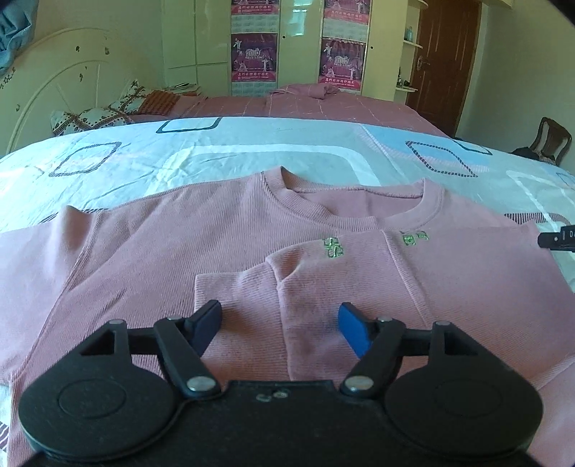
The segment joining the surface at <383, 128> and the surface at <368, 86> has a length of 80.3 inches.
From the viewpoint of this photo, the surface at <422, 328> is 5.6 inches away.
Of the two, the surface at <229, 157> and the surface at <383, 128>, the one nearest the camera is the surface at <229, 157>.
